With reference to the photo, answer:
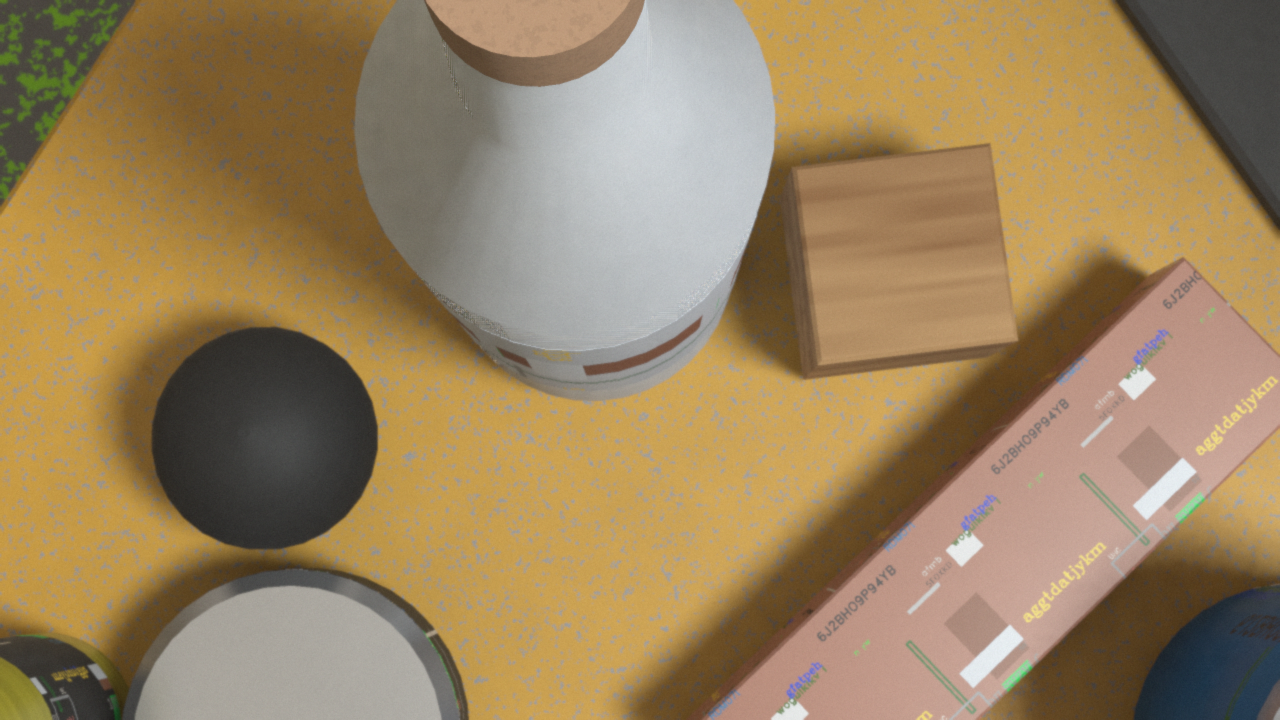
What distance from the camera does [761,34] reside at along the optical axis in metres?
0.57

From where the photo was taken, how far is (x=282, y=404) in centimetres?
50.3

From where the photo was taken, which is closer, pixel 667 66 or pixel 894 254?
pixel 667 66

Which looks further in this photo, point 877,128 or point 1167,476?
point 877,128

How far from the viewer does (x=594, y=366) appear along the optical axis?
44.7cm

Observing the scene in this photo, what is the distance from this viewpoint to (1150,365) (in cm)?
52.1

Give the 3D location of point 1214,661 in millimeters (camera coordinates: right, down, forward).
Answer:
(137, 72, 495)

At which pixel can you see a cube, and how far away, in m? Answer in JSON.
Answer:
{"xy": [897, 261], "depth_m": 0.511}

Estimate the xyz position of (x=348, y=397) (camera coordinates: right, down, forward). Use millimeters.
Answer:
(-72, 9, 516)

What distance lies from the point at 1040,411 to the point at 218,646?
213mm

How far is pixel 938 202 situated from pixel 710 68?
0.577ft

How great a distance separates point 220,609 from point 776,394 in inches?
6.13

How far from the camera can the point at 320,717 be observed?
516mm

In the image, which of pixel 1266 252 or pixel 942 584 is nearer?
pixel 942 584

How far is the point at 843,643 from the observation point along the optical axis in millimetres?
515

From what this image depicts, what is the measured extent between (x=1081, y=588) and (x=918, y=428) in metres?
0.07

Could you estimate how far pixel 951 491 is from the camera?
51.8 cm

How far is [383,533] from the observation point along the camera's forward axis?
55.5cm
